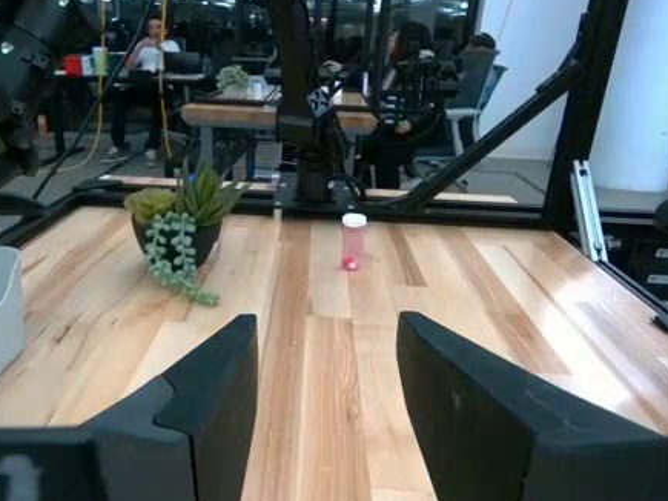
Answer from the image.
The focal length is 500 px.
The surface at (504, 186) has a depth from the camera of 332.8 cm.
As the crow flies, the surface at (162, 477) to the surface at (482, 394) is 4.4 cm.
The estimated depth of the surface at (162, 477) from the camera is 4.8 cm.
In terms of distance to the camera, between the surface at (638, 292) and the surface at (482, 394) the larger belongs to the surface at (638, 292).
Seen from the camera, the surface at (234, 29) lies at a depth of 358.4 cm.
